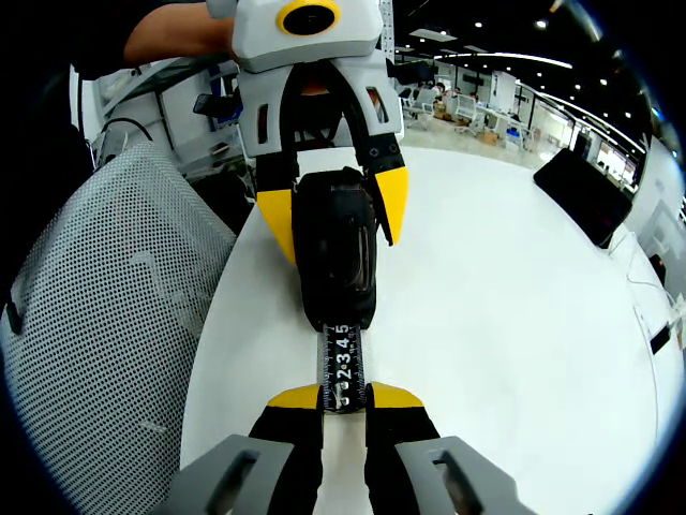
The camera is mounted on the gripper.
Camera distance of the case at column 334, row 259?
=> Looks like 11.0 cm.
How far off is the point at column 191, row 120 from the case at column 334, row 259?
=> Around 270.3 cm.
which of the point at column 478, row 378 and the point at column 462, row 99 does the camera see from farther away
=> That would be the point at column 462, row 99.
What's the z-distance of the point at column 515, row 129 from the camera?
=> It's about 280.7 cm away.
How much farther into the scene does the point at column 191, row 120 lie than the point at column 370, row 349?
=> That's about 143.2 cm.
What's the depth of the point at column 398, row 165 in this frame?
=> Close to 12.0 cm.
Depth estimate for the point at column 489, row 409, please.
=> The camera is 10.6 cm from the point at column 489, row 409.
